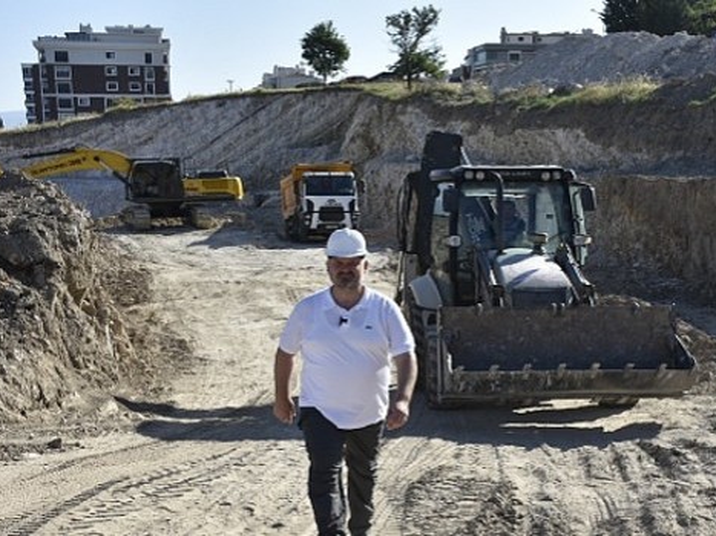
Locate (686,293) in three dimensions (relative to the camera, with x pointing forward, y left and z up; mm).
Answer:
(17819, -5835, -450)

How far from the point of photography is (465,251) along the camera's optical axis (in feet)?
32.6

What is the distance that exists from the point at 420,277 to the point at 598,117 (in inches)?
648

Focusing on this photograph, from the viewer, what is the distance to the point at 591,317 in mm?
8748

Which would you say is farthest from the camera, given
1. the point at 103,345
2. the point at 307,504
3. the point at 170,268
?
the point at 170,268

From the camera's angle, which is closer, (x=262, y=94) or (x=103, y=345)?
(x=103, y=345)

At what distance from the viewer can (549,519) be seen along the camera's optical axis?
6.01m

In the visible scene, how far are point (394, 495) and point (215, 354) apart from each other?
7.03 m

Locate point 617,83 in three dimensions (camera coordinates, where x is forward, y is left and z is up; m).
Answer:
(29.40, -7.59, 5.41)

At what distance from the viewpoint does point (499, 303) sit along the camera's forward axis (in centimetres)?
926

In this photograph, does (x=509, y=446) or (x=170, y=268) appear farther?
(x=170, y=268)

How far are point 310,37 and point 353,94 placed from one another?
20.8 meters

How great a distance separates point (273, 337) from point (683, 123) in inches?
496

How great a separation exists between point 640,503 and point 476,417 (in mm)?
2807

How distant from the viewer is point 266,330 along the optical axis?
15023mm

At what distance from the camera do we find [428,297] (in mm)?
9968

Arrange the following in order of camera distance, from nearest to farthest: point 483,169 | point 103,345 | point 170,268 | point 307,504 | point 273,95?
point 307,504 < point 483,169 < point 103,345 < point 170,268 < point 273,95

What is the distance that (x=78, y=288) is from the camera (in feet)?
39.2

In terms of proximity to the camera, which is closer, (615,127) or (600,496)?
(600,496)

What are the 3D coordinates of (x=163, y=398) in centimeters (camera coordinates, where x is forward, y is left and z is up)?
(1075, 206, -139)

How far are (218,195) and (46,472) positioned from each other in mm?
25501

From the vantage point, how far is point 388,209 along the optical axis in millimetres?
32423

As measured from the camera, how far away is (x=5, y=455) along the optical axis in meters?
7.25
